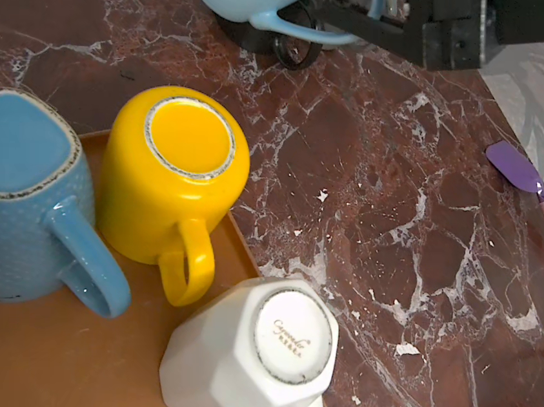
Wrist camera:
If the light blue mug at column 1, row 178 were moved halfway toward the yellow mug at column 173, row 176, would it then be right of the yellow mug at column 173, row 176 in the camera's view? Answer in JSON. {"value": "no"}
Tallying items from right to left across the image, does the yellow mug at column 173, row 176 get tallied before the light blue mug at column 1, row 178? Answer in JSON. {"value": "yes"}
